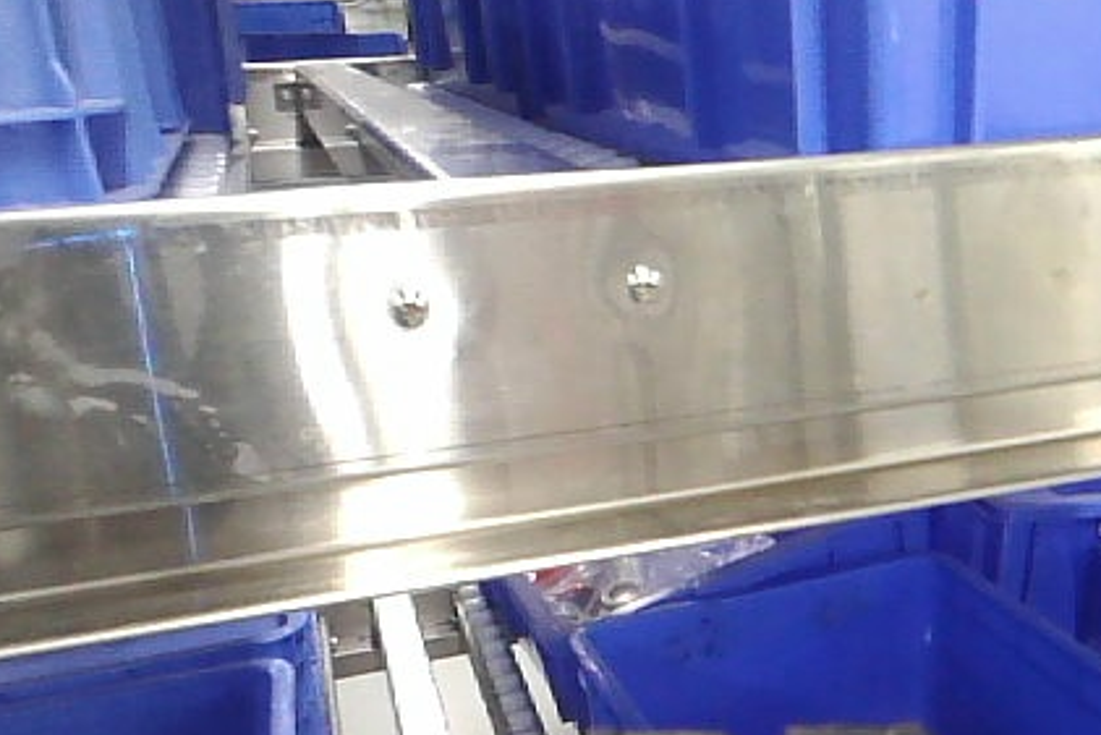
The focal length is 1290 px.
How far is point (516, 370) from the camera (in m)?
0.319
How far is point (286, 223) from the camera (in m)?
0.287
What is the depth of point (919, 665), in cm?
98.5
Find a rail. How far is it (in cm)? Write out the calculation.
Location: (744, 325)
Opposite edges: (725, 167), (753, 527)
Span in the image = √((753 - 725)² + (527 - 167)²) = 361 px
Real span ≈ 9.8 cm
Depth = focal length · real span / span in the image = 1290 · 9.8 / 361 = 35.0 cm
